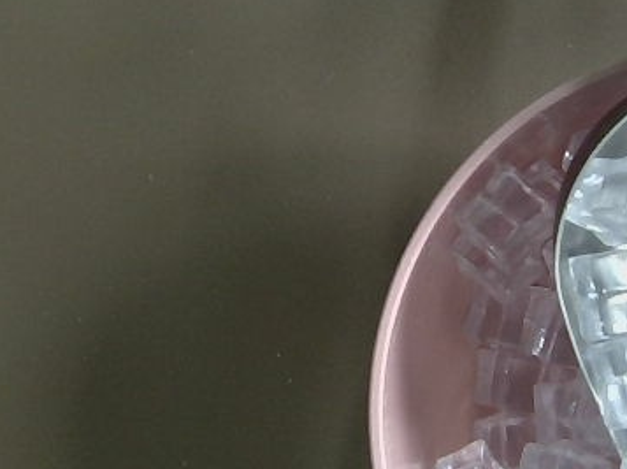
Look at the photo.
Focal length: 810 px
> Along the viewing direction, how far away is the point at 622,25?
Approximately 31.6 centimetres
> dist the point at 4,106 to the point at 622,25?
Approximately 24.4 centimetres
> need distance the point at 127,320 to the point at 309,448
Approximately 8.5 centimetres
